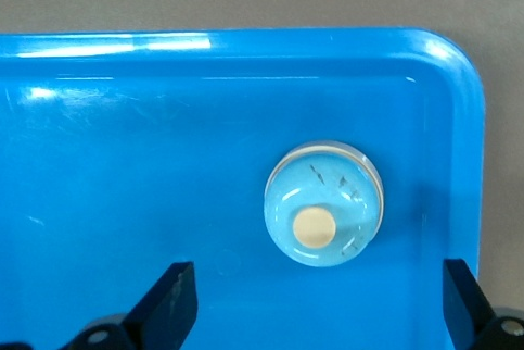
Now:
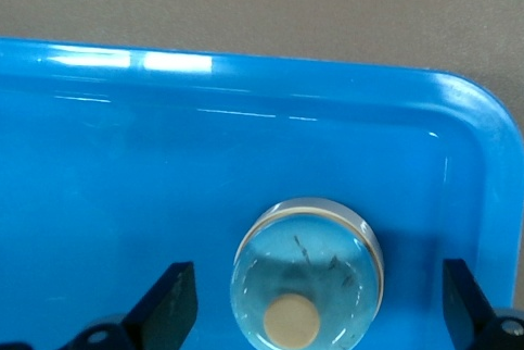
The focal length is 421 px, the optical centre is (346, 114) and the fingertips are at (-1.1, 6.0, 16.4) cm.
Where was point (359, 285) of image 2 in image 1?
[364, 196]
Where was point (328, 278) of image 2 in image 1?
[339, 193]
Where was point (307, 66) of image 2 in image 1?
[305, 33]
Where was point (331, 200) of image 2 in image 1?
[336, 141]
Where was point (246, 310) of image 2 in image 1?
[279, 223]
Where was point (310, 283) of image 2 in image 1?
[326, 198]
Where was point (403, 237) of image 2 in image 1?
[395, 169]
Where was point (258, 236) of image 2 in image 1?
[282, 171]
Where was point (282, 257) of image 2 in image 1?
[302, 182]
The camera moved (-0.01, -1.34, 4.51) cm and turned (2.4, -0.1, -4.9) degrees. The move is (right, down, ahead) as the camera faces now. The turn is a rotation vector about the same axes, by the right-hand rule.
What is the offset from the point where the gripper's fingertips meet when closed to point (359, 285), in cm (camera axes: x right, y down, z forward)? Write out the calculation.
Match in image 1: (364, 196)
Lens distortion: small
With the camera's turn undone = (364, 196) rotated by (-2.4, 0.1, 4.9) degrees = (357, 216)
Parallax in y = 216 - 285 = -69 px
Pixels from centre = 216 - 114 = 102 px
Depth = (focal length × move down - pixels from centre × move ahead) / parallax = (421 × (-1.34) - 102 × 4.51) / (-69) = (-564.14 - 460.02) / (-69) = -1024.16 / (-69) = 14.8 cm
Right of the camera = (x - centre x) × depth / focal length = (359 - 346) × 14.8 / 421 = 0.5 cm
Down from the camera = (y - centre y) × depth / focal length = (285 - 114) × 14.8 / 421 = 6.0 cm
Offset = (right, down, depth) - fingertips = (0.5, 6.0, 14.8) - (-1.1, 6.0, 16.4) = (1.6, 0.0, -1.6) cm
Between the fingers? yes
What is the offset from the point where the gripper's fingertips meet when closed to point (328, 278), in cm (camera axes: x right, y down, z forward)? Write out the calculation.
Match in image 1: (339, 193)
Lens distortion: small
With the camera's turn undone = (339, 193) rotated by (-2.4, 0.1, 4.9) degrees = (332, 211)
Parallax in y = 211 - 278 = -67 px
Pixels from centre = 211 - 114 = 97 px
Depth = (focal length × move down - pixels from centre × move ahead) / parallax = (421 × (-1.34) - 97 × 4.51) / (-67) = (-564.14 - 437.47) / (-67) = -1001.61 / (-67) = 14.9 cm
Right of the camera = (x - centre x) × depth / focal length = (328 - 346) × 14.9 / 421 = -0.6 cm
Down from the camera = (y - centre y) × depth / focal length = (278 - 114) × 14.9 / 421 = 5.8 cm
Offset = (right, down, depth) - fingertips = (-0.6, 5.8, 14.9) - (-1.1, 6.0, 16.4) = (0.5, -0.2, -1.5) cm
Between the fingers? yes
